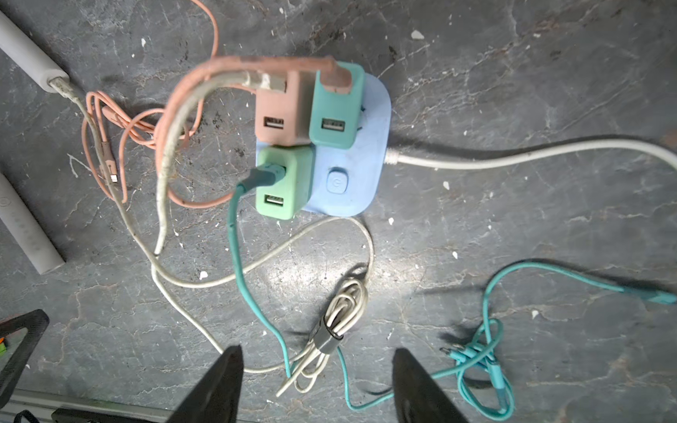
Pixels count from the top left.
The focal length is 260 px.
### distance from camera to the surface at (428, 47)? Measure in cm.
19.1 cm.

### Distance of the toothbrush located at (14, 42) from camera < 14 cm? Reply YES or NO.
NO.

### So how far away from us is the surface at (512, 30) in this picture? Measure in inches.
7.2 in.

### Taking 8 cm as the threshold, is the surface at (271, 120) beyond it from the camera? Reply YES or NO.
YES.

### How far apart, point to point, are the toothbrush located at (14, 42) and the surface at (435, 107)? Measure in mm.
381 mm.

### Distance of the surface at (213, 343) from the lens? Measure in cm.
28.6 cm.

